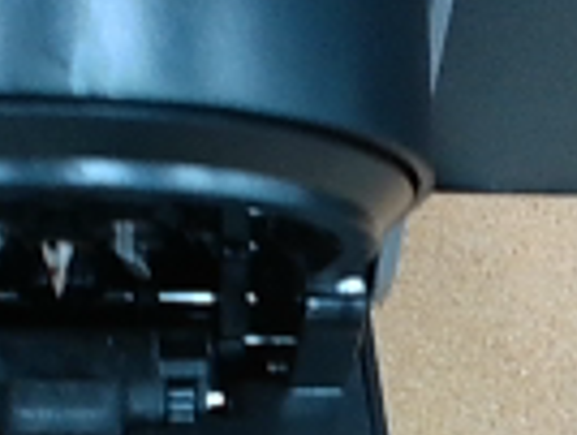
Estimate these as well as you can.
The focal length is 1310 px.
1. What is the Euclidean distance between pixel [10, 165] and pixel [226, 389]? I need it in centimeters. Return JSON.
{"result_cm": 10.7}
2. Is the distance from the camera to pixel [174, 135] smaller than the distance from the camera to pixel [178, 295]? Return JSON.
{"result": true}
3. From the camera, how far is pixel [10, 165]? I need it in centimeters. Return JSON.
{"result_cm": 14.3}
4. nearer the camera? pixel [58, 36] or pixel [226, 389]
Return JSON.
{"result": "pixel [58, 36]"}
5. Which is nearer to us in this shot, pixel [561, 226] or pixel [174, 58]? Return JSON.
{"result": "pixel [174, 58]"}
